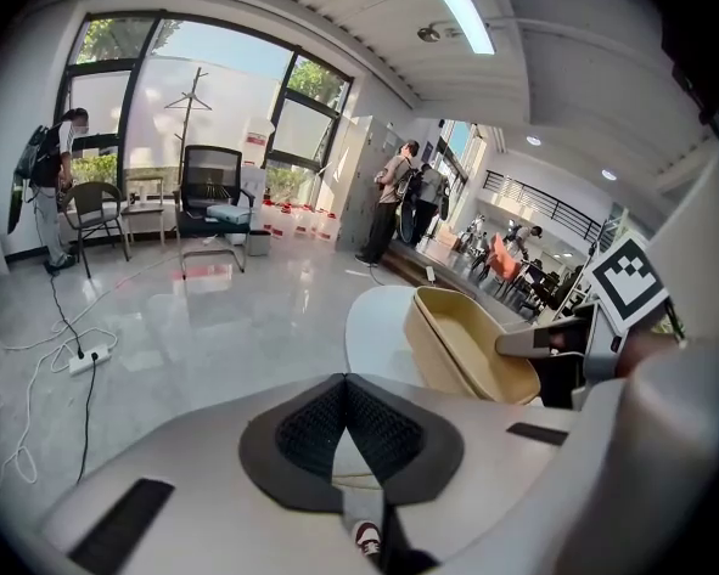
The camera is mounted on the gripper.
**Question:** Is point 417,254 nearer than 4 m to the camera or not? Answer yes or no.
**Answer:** Yes

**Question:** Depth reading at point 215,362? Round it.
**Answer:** ~0.68 m

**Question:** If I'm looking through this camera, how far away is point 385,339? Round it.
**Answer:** ~0.28 m

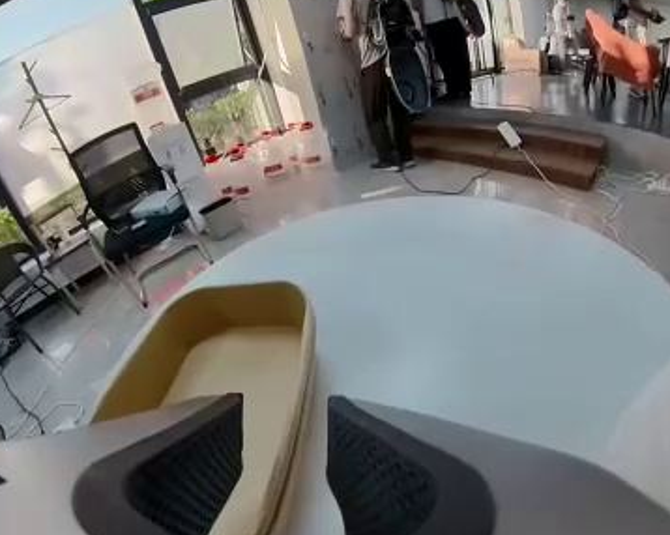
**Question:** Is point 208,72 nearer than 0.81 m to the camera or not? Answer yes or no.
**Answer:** No

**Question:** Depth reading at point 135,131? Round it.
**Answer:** ~1.30 m

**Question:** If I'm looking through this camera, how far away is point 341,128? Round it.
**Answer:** ~2.17 m

